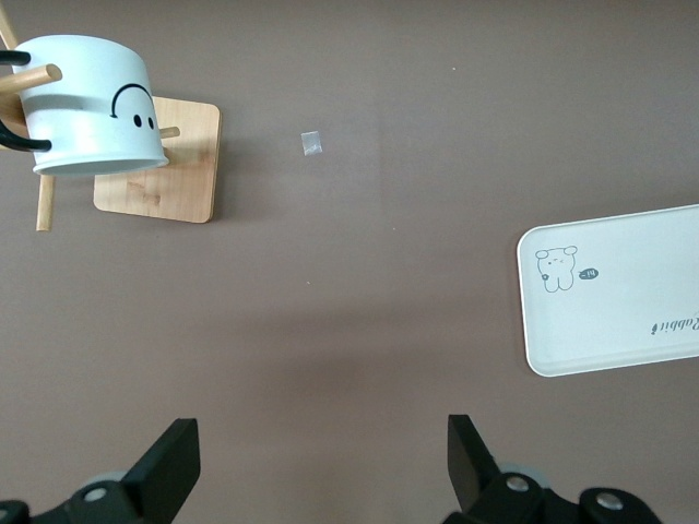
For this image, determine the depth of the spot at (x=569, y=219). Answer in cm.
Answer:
58.8 centimetres
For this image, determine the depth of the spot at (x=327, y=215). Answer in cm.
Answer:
58.6 centimetres
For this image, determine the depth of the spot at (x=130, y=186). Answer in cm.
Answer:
57.1 centimetres
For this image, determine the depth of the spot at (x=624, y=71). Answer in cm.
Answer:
56.7 centimetres
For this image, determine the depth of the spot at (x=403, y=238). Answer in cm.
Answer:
58.9 centimetres
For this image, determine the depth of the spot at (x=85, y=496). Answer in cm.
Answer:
10.2 centimetres
